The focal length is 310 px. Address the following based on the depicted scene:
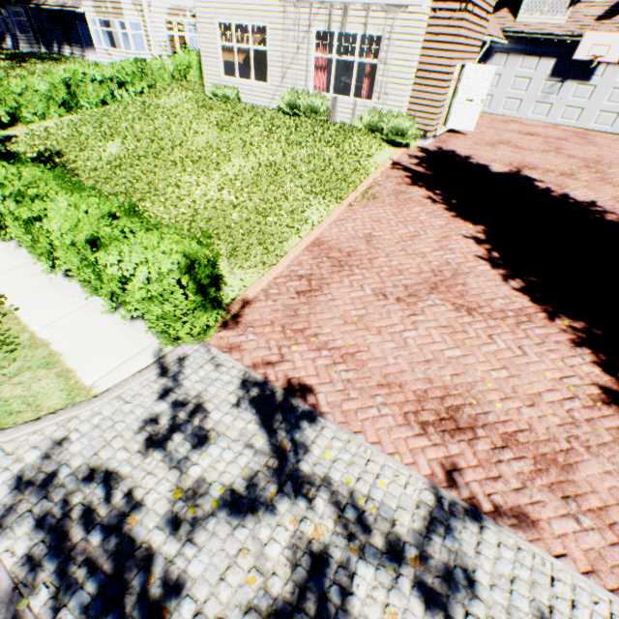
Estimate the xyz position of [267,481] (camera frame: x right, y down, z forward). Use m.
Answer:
(-0.51, 2.06, 3.72)

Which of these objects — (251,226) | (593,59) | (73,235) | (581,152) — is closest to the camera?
(73,235)

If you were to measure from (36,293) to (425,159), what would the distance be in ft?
38.6

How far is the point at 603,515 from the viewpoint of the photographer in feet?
12.0

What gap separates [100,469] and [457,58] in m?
14.9

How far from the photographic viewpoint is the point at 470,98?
1268cm

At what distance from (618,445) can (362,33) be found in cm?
1345

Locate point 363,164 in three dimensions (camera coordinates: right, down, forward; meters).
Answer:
(1.78, -4.79, 10.24)

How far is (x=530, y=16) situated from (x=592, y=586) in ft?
73.5

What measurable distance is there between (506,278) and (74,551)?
803 centimetres

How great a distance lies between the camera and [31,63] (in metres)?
21.9

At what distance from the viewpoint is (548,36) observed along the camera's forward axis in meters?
14.9

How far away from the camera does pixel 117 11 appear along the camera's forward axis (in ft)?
61.5

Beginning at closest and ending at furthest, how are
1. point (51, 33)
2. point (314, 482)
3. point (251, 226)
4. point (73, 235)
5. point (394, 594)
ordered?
point (394, 594) < point (314, 482) < point (73, 235) < point (251, 226) < point (51, 33)

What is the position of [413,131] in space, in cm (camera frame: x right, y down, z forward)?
(370, -634, 1100)

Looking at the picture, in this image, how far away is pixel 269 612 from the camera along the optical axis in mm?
2857

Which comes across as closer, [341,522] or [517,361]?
[341,522]

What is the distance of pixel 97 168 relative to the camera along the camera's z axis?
10.0 metres

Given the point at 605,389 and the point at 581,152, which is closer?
the point at 605,389

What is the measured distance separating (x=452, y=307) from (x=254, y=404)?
411 centimetres

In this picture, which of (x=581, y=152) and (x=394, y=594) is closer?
(x=394, y=594)

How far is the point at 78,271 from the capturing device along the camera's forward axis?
213 inches

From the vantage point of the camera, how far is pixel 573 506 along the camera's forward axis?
12.2 ft
